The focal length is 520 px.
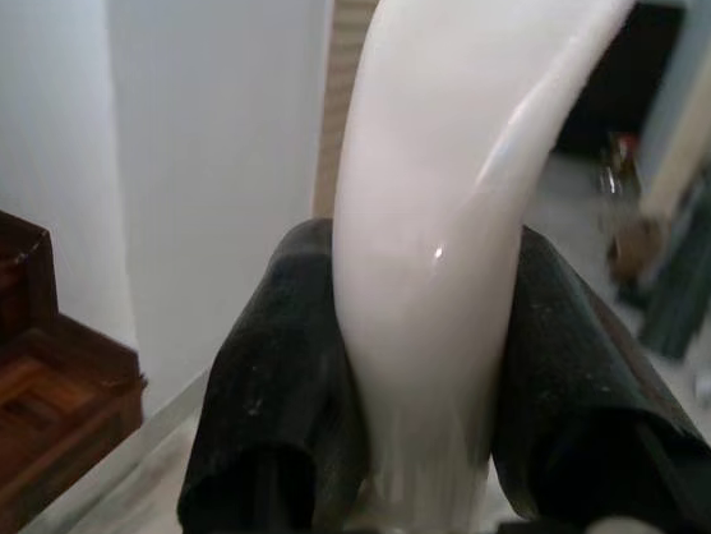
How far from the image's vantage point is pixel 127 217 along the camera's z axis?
30.04 inches

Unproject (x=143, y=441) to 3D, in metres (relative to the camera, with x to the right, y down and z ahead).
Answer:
(-0.390, 0.320, 0.958)

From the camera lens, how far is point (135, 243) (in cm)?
78.8

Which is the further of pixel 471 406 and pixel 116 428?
pixel 116 428

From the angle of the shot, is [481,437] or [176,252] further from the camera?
[176,252]

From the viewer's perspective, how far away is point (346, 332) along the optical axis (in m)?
0.063

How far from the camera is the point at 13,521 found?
0.762m

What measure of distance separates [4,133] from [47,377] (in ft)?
1.317

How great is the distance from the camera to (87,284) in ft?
2.778

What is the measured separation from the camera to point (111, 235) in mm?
782

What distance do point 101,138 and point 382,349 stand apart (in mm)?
787

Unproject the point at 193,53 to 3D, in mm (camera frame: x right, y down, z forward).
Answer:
(-246, -326, 771)

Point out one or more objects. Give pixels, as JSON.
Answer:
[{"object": "glossy white handle", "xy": [447, 203]}]

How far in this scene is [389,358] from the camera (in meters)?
0.061

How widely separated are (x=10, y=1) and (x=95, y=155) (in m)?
0.242

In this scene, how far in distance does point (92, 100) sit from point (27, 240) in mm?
293

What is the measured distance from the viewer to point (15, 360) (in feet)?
2.878
